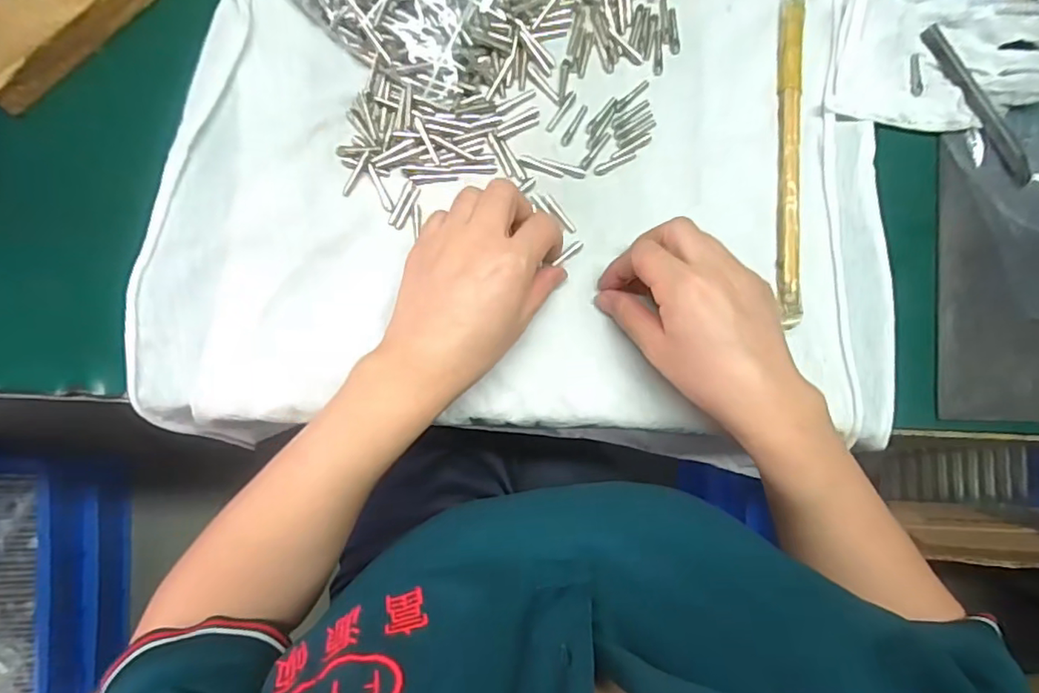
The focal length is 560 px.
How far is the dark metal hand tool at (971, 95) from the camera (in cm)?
38.3
